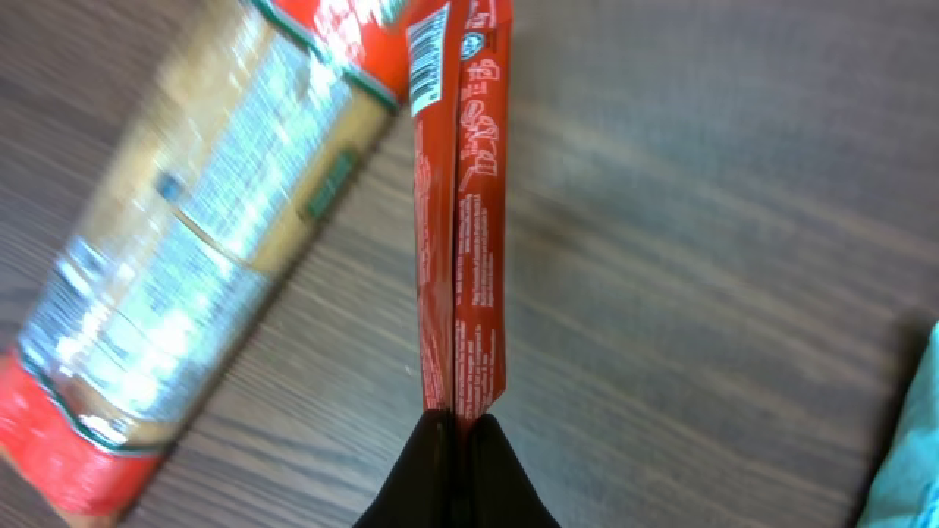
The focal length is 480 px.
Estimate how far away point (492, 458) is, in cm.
7.2
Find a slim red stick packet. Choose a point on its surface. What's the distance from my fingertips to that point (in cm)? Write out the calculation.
Where the fingertips would meet: at (464, 436), depth ≈ 9.5 cm
Slim red stick packet: at (458, 31), depth ≈ 9.8 cm
Forward = object depth − fingertip depth = 9.8 − 9.5 = 0.3 cm
Right of the fingertips ≈ -0.1 cm
Down from the fingertips ≈ -8.3 cm
Total distance = √(forward² + right² + down²) = √(0.3² + (-0.1)² + (-8.3)²) = 8.3 cm
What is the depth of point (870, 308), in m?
0.157
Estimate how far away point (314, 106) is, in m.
0.164
